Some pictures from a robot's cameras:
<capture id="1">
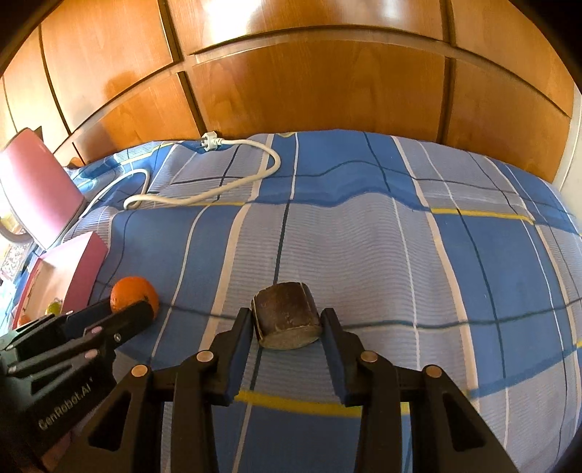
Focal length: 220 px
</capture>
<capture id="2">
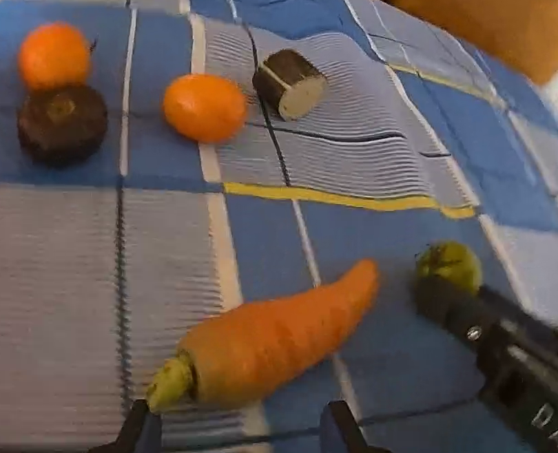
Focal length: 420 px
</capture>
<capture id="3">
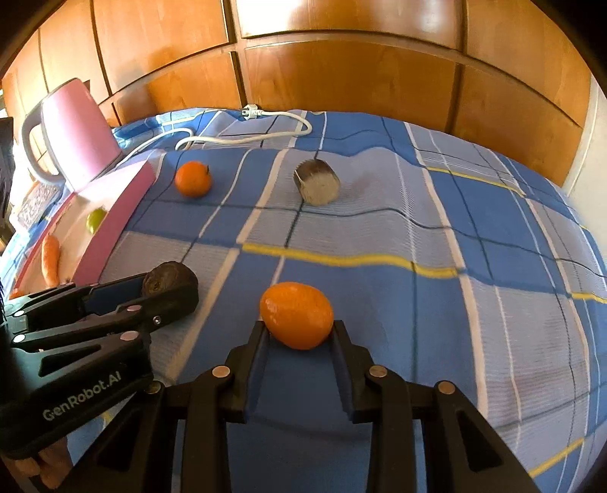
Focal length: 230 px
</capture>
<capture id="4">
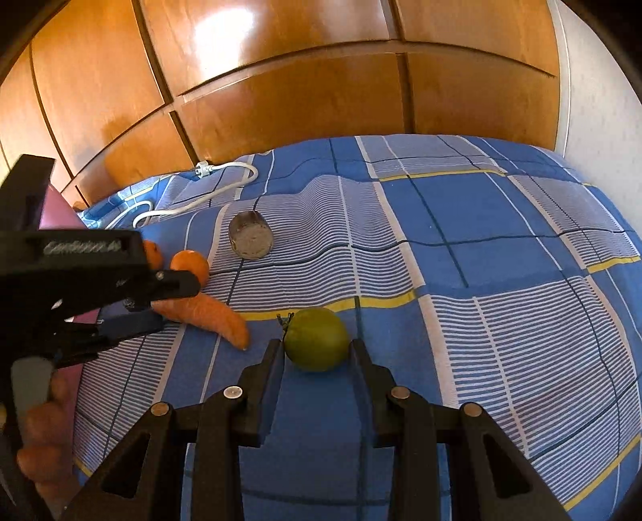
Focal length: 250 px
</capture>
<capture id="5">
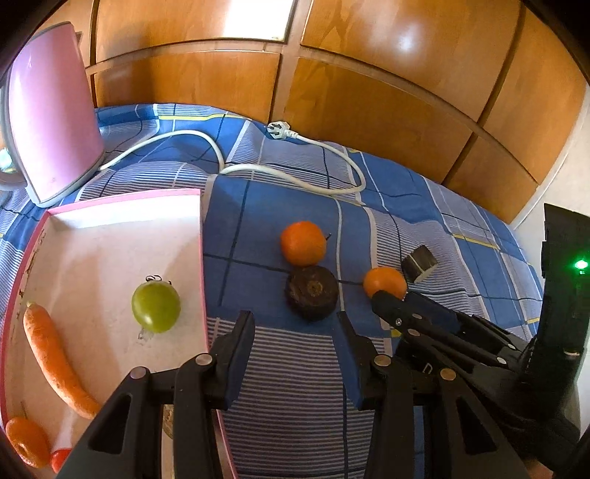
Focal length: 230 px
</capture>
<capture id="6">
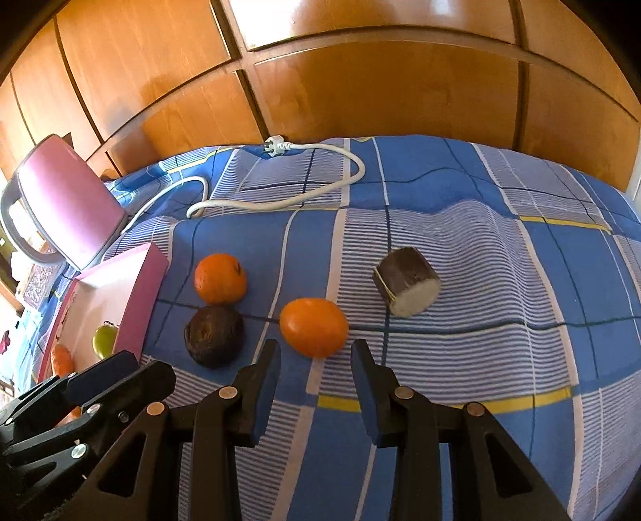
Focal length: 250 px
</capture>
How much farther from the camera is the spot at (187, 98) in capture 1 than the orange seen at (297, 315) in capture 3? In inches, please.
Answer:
6.3 in
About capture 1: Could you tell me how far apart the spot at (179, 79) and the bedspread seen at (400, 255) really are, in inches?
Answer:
about 14.7 in
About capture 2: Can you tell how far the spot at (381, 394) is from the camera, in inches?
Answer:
about 6.0 in
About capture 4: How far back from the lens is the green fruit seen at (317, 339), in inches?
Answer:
about 4.4 in
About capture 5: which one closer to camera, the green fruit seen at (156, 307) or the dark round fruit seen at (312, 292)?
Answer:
the green fruit
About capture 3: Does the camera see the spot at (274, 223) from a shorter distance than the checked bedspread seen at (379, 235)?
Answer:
no
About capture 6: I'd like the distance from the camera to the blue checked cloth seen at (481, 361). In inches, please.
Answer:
about 4.2 in
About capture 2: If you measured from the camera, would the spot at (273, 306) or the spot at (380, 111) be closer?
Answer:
the spot at (273, 306)
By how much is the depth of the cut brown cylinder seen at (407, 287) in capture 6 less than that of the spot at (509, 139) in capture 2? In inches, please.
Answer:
9.2 in
